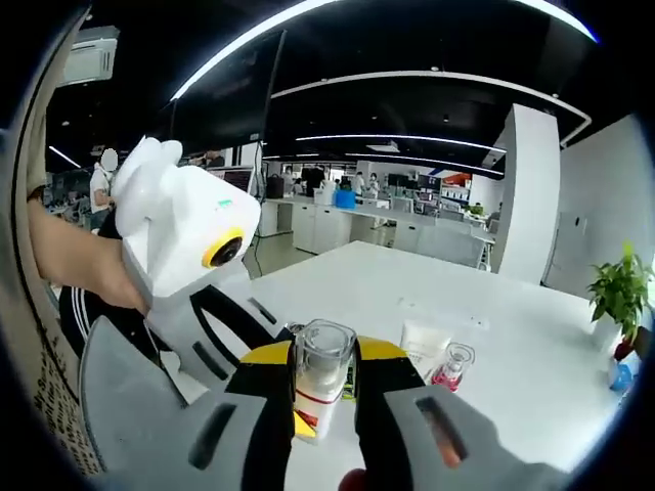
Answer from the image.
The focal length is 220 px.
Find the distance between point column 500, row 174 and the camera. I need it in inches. Approximately 163.1 inches.
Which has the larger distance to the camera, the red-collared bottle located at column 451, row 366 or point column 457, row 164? Point column 457, row 164.
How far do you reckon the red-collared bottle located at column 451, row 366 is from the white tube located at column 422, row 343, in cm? Approximately 4.9 centimeters.
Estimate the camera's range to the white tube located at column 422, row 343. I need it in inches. Approximately 8.2 inches.
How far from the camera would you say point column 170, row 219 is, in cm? Approximately 7.3 centimeters.
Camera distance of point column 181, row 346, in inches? Approximately 3.5 inches.
